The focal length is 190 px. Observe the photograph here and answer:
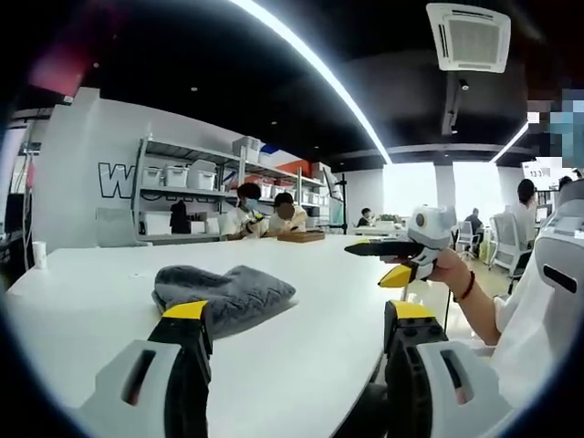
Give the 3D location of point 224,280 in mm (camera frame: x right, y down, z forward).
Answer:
(-131, 114, 329)

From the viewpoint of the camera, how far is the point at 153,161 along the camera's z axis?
6.862 feet

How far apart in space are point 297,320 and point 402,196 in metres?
5.800

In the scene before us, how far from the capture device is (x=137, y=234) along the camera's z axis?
1.556m

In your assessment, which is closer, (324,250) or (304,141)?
(324,250)

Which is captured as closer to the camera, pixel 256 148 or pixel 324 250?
pixel 324 250

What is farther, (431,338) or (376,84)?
(376,84)

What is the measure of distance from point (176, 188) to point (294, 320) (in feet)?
7.218

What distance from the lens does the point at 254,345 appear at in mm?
219

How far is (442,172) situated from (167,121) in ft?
22.072

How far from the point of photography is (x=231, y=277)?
36.1cm

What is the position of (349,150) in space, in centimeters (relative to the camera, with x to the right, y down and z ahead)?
(148.0, -190.2, 496.8)

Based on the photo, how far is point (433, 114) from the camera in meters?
2.695

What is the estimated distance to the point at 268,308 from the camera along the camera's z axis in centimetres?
31.2

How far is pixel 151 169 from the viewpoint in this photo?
1.768 meters

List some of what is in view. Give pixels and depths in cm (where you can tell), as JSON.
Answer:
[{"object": "grey towel", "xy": [225, 294], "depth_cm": 27.4}, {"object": "white tabletop", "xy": [82, 310]}]

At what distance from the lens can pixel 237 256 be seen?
2.684ft

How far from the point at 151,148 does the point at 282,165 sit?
3.158 m
